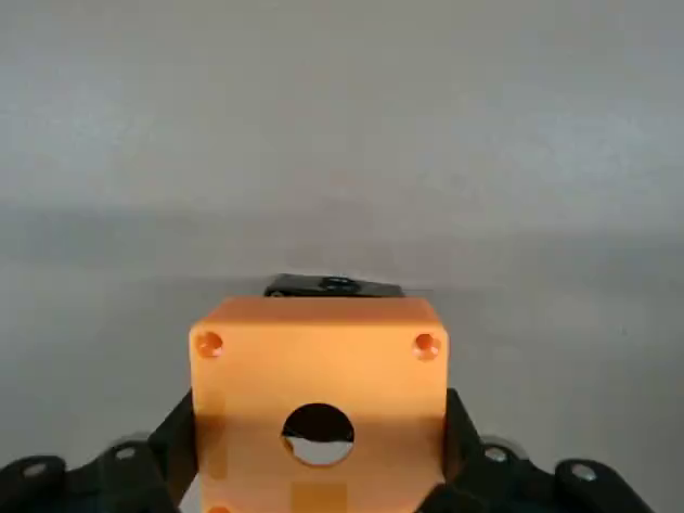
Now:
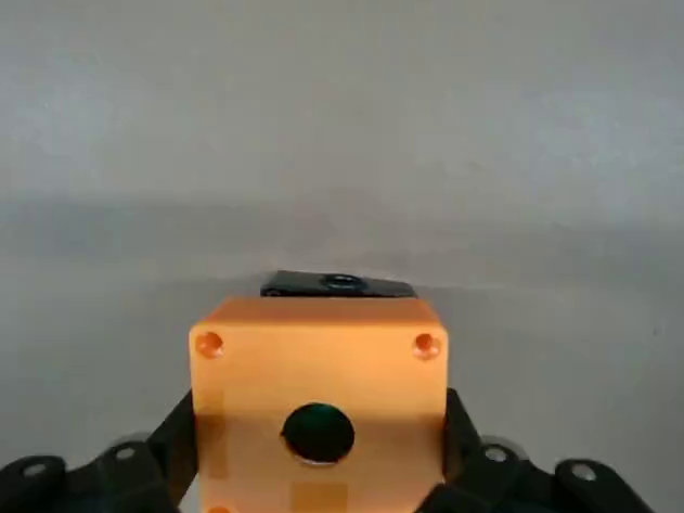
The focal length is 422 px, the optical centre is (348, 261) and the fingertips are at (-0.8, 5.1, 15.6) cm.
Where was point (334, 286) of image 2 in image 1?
[331, 288]
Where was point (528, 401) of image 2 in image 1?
[514, 399]
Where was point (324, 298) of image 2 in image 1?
[326, 298]
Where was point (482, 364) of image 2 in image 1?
[472, 362]
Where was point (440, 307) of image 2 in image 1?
[438, 307]
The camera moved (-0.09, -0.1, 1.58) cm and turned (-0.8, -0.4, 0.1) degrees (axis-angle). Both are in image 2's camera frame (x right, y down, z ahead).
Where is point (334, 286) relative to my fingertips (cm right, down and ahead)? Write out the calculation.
In image 1: (331, 288)
Lens distortion: small
Without the rotation = (331, 288) rotated by (0.8, 0.4, -0.1) degrees = (334, 282)
Shift in y = 282 - 286 = -4 px, too small to triangulate
Depth by eye ≈ 19.6 cm
Right of the camera = (x - centre x) · depth / focal length = (334 - 348) · 19.6 / 422 = -0.7 cm
Down from the camera = (y - centre y) · depth / focal length = (286 - 261) · 19.6 / 422 = 1.2 cm
Offset = (right, down, depth) - fingertips = (-0.7, 1.2, 19.6) - (-0.8, 5.1, 15.6) = (0.1, -3.9, 4.0) cm
If I closed now, would that point be between the fingertips? no
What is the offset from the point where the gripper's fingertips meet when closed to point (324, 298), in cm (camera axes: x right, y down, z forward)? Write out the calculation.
In image 1: (326, 298)
Lens distortion: small
Without the rotation = (326, 298) rotated by (0.8, 0.4, -0.1) degrees = (329, 292)
Shift in y = 292 - 298 = -6 px, too small to triangulate
Depth by eye ≈ 15.4 cm
Right of the camera = (x - centre x) · depth / focal length = (324 - 348) · 15.4 / 422 = -0.9 cm
Down from the camera = (y - centre y) · depth / focal length = (298 - 261) · 15.4 / 422 = 1.4 cm
Offset = (right, down, depth) - fingertips = (-0.9, 1.4, 15.4) - (-0.8, 5.1, 15.6) = (-0.1, -3.7, -0.2) cm
If I closed now, would that point be between the fingertips? no
